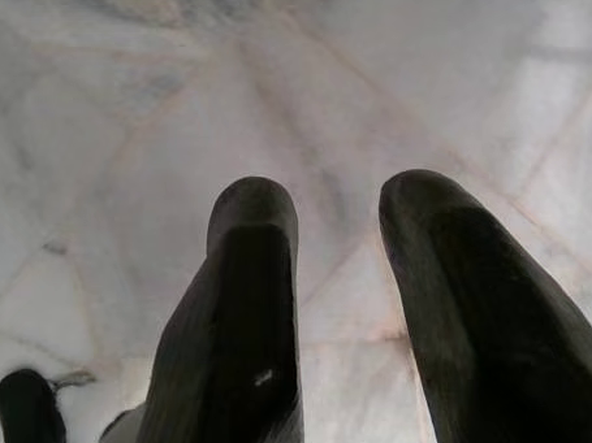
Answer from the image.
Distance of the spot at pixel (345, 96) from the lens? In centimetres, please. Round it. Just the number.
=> 67
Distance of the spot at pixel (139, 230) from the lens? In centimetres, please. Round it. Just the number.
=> 67
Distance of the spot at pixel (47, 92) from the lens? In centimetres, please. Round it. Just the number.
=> 68
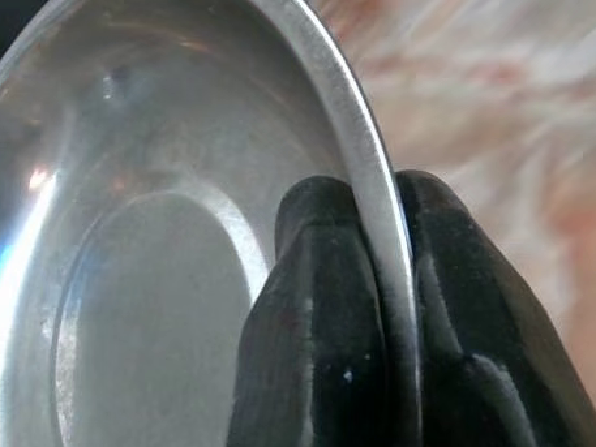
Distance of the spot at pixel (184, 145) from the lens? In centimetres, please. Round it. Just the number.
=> 15
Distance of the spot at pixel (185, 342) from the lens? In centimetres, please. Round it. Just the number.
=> 13
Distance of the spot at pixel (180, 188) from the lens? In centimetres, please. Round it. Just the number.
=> 15
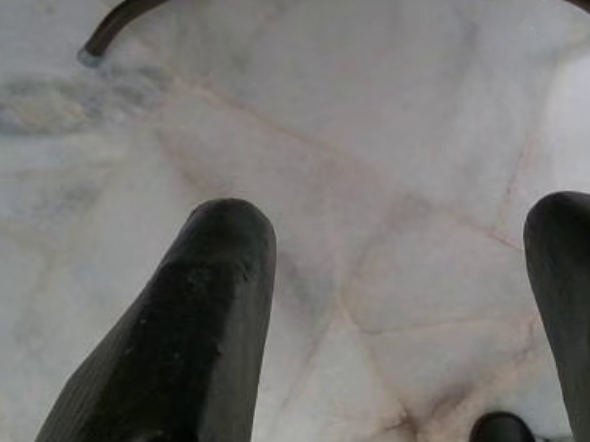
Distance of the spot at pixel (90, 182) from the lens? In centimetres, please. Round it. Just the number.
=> 76
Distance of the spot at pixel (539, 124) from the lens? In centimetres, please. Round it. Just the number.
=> 68
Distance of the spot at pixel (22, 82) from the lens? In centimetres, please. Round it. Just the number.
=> 81
